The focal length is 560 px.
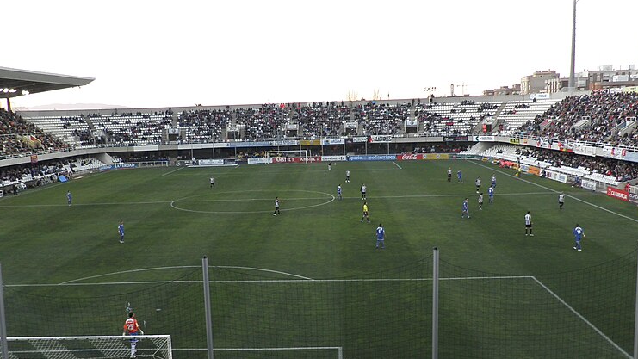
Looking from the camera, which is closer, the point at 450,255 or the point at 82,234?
the point at 450,255

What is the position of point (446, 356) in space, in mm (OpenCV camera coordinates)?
(2981, 4170, 13081)

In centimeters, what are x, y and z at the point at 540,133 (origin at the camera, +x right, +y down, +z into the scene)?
(2342, -478, 6057)

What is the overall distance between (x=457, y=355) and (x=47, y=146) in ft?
202

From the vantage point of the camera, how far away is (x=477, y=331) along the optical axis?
47.3ft

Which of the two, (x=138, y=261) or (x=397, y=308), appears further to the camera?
(x=138, y=261)

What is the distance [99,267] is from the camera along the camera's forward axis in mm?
21679

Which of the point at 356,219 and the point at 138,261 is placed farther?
the point at 356,219

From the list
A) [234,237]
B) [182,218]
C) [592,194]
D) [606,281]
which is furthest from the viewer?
[592,194]

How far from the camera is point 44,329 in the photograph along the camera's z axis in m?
14.9

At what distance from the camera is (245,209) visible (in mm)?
35370

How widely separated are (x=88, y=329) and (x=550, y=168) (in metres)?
43.2

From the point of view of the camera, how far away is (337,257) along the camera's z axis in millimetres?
22586

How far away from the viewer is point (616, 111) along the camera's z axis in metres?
51.7

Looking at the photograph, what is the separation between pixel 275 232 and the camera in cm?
2819

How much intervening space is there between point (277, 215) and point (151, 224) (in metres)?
7.28

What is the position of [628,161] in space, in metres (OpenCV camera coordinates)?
(21.95, -1.24, 40.83)

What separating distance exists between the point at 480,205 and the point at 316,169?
29878mm

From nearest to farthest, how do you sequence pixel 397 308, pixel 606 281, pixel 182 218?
pixel 397 308 < pixel 606 281 < pixel 182 218

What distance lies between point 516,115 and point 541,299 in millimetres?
64903

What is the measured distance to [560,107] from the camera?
65531mm

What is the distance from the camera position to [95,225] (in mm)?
30532

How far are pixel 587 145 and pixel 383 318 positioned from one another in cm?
3646
